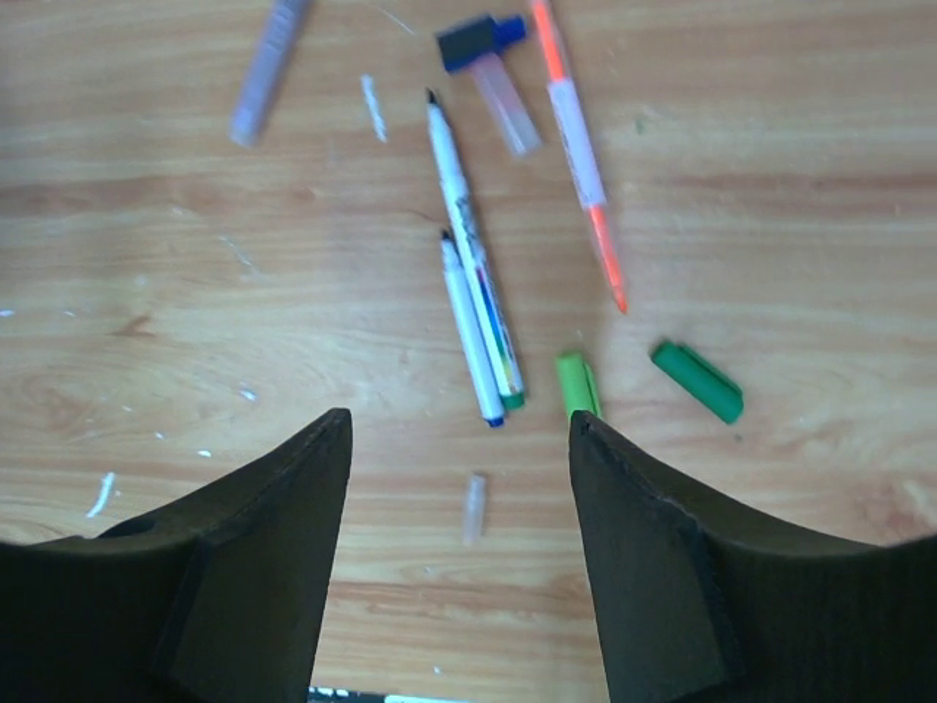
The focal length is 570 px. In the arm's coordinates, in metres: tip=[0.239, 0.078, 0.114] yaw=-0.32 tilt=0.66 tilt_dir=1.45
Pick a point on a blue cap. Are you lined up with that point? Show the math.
Blue cap: at (483, 35)
Going straight down, the gripper lands at: (483, 345)
Offset right in the image ≈ -0.002 m
Offset up in the image ≈ 0.120 m
Image right, in the arm's axes = (cos(yaw), sin(yaw)) = (cos(-0.32), sin(-0.32)) = (0.949, -0.315)
Image up, in the arm's axes = (-sin(yaw), cos(yaw)) = (0.315, 0.949)
Move = offset right · image right + offset up · image up = -0.002 · (0.949, -0.315) + 0.120 · (0.315, 0.949) = (0.036, 0.115) m
New position = tip + move = (0.239, 0.078) + (0.036, 0.115) = (0.275, 0.193) m
Distance to move = √(0.036² + 0.115²) = 0.121 m
Lined up (within 0.02 m)? 0.121 ≥ 0.02, so no
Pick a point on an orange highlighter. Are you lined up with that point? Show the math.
Orange highlighter: at (564, 98)
Going straight down, the gripper lands at: (483, 345)
Offset right in the image ≈ 0.030 m
Offset up in the image ≈ 0.097 m
Image right, in the arm's axes = (cos(yaw), sin(yaw)) = (cos(-0.32), sin(-0.32)) = (0.949, -0.315)
Image up, in the arm's axes = (-sin(yaw), cos(yaw)) = (0.315, 0.949)
Move = offset right · image right + offset up · image up = 0.030 · (0.949, -0.315) + 0.097 · (0.315, 0.949) = (0.059, 0.083) m
New position = tip + move = (0.239, 0.078) + (0.059, 0.083) = (0.298, 0.161) m
Distance to move = √(0.059² + 0.083²) = 0.102 m
Lined up (within 0.02 m)? 0.102 ≥ 0.02, so no
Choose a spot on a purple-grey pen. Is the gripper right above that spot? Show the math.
Purple-grey pen: at (252, 116)
Going straight down, the gripper lands at: (483, 345)
Offset right in the image ≈ -0.098 m
Offset up in the image ≈ 0.094 m
Image right, in the arm's axes = (cos(yaw), sin(yaw)) = (cos(-0.32), sin(-0.32)) = (0.949, -0.315)
Image up, in the arm's axes = (-sin(yaw), cos(yaw)) = (0.315, 0.949)
Move = offset right · image right + offset up · image up = -0.098 · (0.949, -0.315) + 0.094 · (0.315, 0.949) = (-0.063, 0.120) m
New position = tip + move = (0.239, 0.078) + (-0.063, 0.120) = (0.176, 0.198) m
Distance to move = √((-0.063)² + 0.120²) = 0.136 m
Lined up (within 0.02 m)? 0.136 ≥ 0.02, so no
